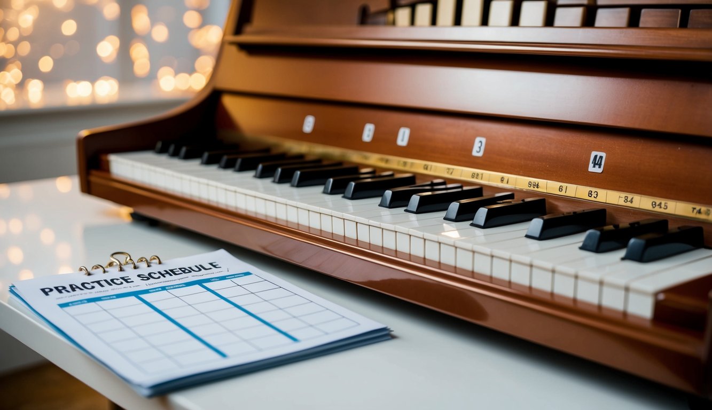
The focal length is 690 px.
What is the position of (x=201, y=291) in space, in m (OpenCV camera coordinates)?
(-0.24, 0.13, 1.07)

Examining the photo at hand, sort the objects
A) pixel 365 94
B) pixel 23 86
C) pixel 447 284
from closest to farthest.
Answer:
pixel 447 284, pixel 365 94, pixel 23 86

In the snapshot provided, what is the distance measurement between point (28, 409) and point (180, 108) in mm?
1341

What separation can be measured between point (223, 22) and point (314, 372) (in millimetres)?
3551

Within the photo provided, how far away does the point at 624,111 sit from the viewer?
1083 mm

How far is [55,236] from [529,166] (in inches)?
38.9

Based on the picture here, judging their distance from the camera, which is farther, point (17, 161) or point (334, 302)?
point (17, 161)

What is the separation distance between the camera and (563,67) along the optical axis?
1177 millimetres

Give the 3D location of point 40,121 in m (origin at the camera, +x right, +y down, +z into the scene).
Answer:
(-1.43, -0.38, 3.13)

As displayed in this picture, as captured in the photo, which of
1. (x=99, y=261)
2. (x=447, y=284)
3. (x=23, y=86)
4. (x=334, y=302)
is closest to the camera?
(x=447, y=284)

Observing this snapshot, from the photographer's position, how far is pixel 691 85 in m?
1.02

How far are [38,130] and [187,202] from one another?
207cm

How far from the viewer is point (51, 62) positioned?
3.31m

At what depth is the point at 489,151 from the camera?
129 centimetres

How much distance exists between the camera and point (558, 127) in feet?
3.92

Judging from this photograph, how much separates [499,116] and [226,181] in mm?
551

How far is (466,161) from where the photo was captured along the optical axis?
4.33ft

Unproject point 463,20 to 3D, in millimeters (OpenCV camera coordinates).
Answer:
(219, -375, 1408)

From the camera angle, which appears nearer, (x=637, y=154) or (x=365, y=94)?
(x=637, y=154)

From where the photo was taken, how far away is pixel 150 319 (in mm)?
950

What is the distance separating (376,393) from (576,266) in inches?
11.0

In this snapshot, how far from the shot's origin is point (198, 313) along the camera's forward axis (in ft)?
3.19

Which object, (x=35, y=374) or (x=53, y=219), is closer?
(x=53, y=219)
